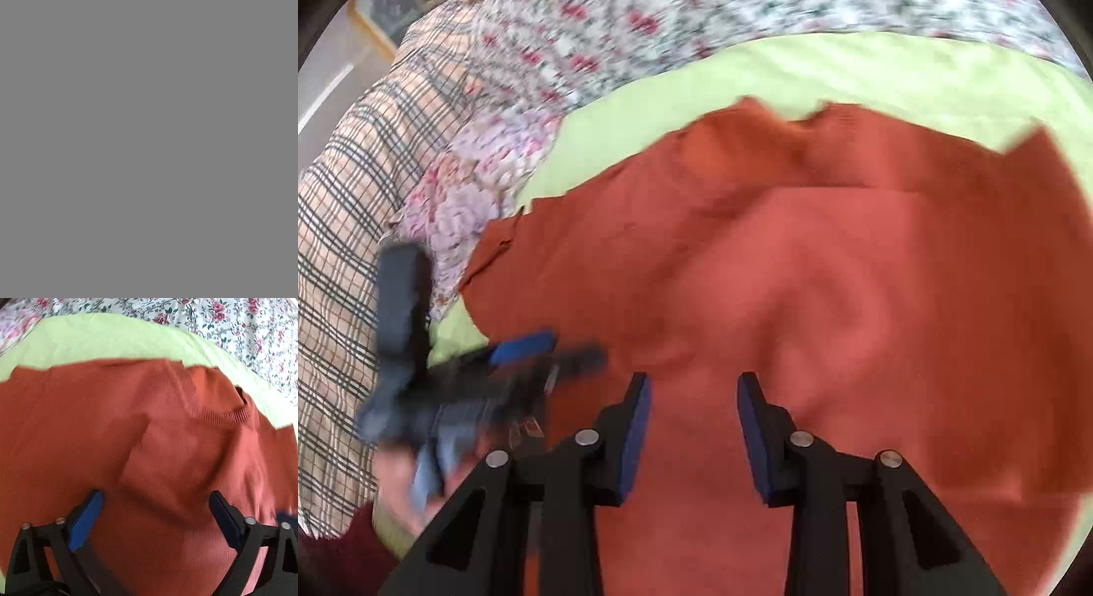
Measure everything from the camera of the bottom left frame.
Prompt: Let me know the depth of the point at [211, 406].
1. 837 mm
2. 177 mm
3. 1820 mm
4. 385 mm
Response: 2

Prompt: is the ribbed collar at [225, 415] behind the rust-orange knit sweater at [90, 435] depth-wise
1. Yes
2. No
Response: 1

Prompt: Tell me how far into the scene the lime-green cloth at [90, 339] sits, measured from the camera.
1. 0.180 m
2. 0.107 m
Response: 1

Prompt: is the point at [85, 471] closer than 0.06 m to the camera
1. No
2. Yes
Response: 1

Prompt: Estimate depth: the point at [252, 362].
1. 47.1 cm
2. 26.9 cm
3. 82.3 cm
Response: 2

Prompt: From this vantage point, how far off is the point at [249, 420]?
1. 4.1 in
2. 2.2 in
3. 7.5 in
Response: 3

